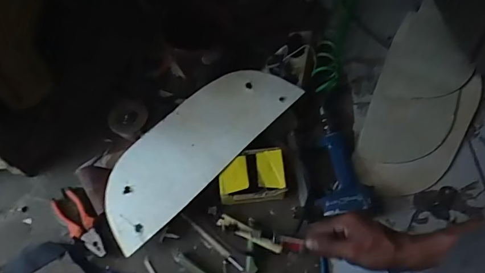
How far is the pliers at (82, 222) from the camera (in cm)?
73.3
